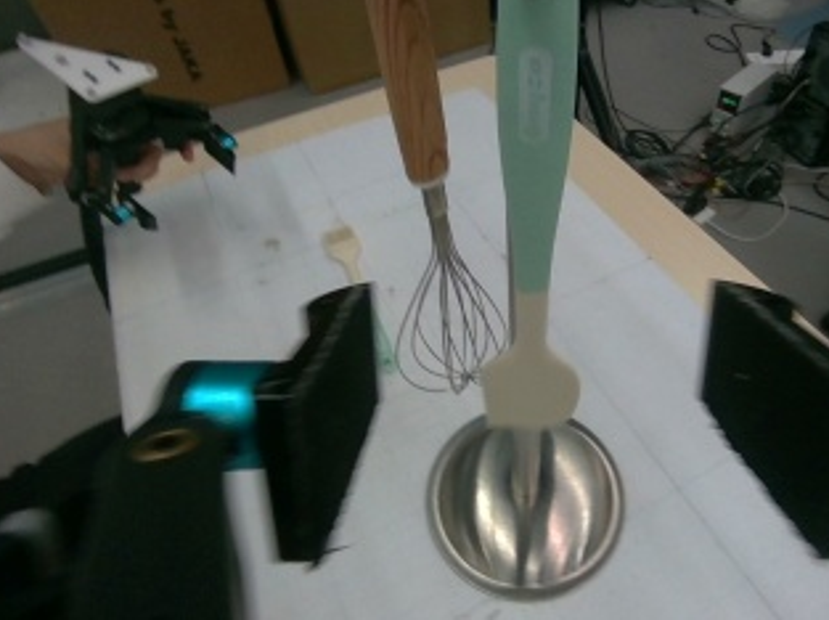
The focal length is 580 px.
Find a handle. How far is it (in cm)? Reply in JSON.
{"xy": [398, 38], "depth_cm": 18.6}
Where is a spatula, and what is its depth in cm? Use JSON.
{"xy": [531, 382], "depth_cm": 29.4}
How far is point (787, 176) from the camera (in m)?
1.629
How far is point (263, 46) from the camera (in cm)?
194.2
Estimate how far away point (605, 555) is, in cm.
39.7
